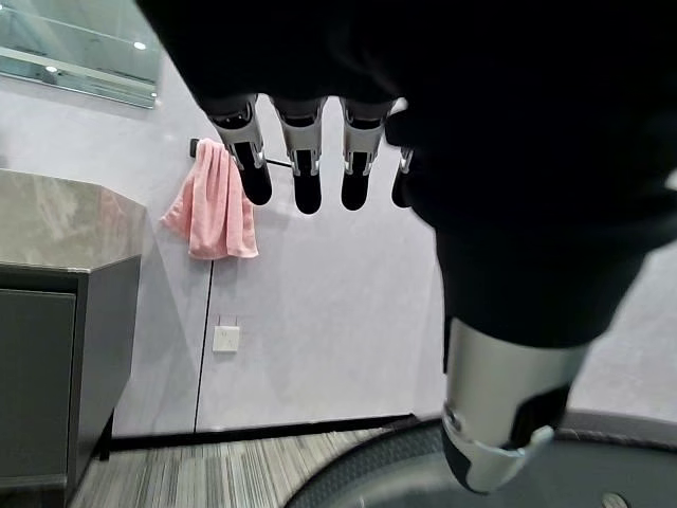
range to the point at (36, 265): 46 cm.
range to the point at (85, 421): 51 cm.
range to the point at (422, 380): 119 cm.
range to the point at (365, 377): 111 cm.
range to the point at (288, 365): 102 cm.
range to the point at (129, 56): 86 cm.
